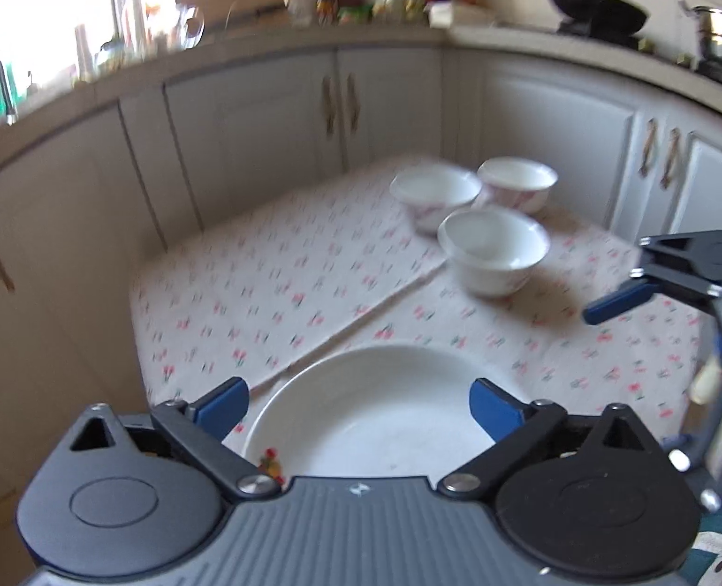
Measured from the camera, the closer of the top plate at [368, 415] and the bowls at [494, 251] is the top plate.
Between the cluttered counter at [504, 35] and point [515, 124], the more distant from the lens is point [515, 124].
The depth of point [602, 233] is 41.0 cm.
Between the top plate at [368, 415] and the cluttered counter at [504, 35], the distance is 88.1 cm.
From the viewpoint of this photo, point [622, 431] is 7.1 cm away.
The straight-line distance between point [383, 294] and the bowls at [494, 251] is 13.8 cm.
